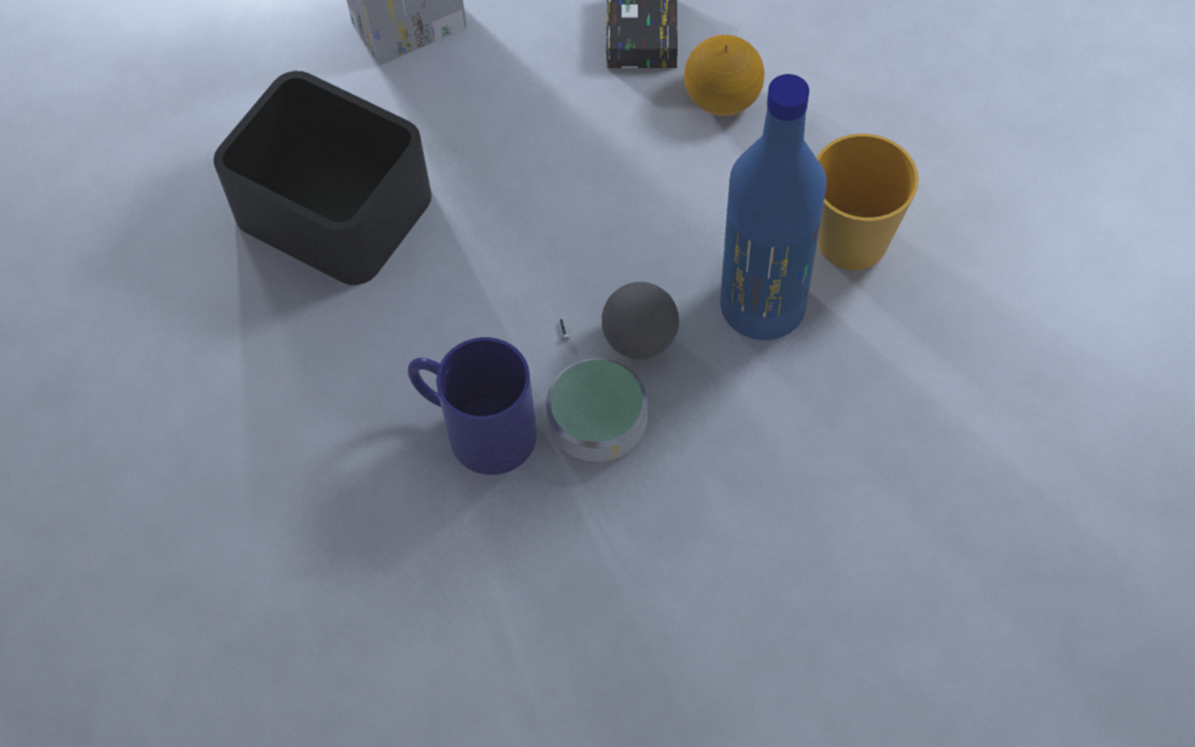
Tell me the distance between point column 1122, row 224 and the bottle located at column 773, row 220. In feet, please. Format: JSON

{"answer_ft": 1.3}

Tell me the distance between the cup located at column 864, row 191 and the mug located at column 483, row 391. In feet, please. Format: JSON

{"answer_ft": 1.3}

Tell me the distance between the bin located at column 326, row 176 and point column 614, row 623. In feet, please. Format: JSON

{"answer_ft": 1.7}

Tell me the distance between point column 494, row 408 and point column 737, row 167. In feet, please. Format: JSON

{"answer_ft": 1.0}

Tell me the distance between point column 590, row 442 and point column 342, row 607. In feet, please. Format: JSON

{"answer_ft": 0.8}

